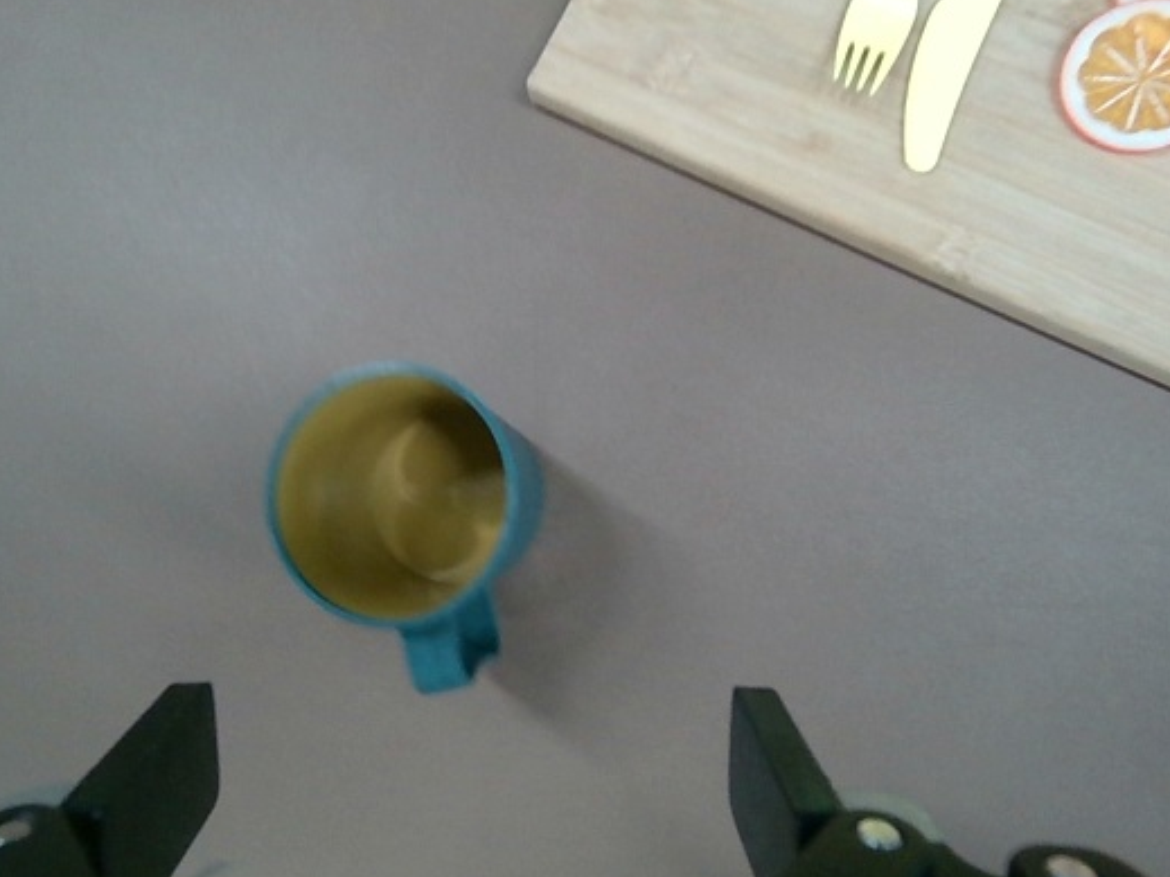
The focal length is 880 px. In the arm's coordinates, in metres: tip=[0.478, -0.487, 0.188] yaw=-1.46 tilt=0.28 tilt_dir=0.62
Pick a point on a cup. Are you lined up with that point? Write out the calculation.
Cup: at (393, 497)
Spot straight below the gripper: (571, 629)
Error right in the image ≈ -0.074 m
Error up in the image ≈ 0.057 m
Image right, in the arm's axes = (cos(yaw), sin(yaw)) = (cos(-1.46), sin(-1.46)) = (0.111, -0.994)
Image up, in the arm's axes = (-sin(yaw), cos(yaw)) = (0.994, 0.111)
Move = error right * image right + error up * image up = -0.074 * (0.111, -0.994) + 0.057 * (0.994, 0.111) = (0.048, 0.080) m
New position = tip + move = (0.478, -0.487) + (0.048, 0.080) = (0.526, -0.407) m
Distance to move = sqrt(0.048^2 + 0.080^2) = 0.093 m
Lined up (within 0.02 m)? 0.093 >= 0.02, so no
